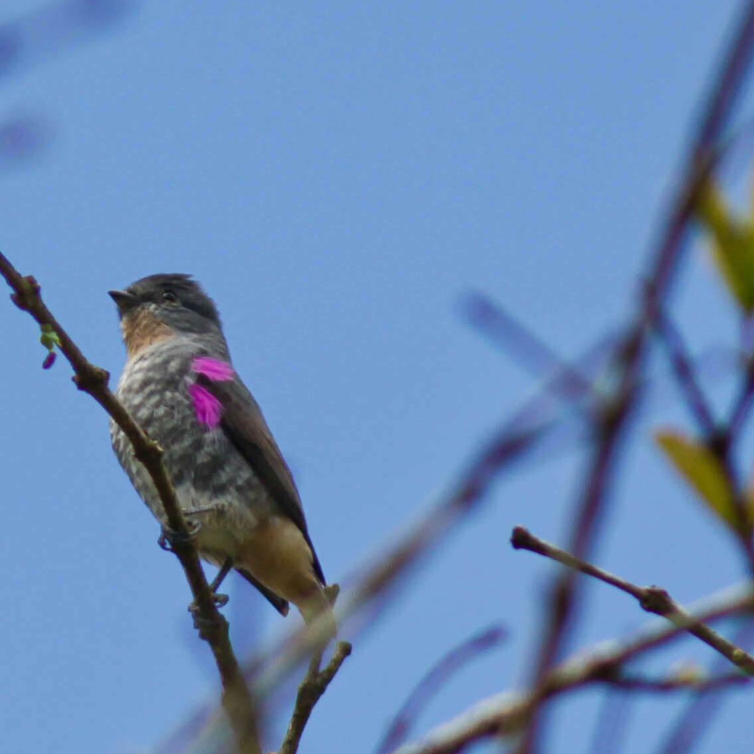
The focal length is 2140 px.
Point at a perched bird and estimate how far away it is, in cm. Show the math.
Position in the image: (211, 443)
Edge pixels: (135, 282), (306, 619)
Apparent size = sqrt((306 - 135)^2 + (619 - 282)^2) = 378 px
Physical size ≈ 8.4 cm
Distance = focal length * physical size / apparent size = 2140 * 8.4 / 378 = 47.6 cm
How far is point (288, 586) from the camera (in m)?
0.473
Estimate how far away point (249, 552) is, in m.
0.471
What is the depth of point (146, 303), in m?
0.534
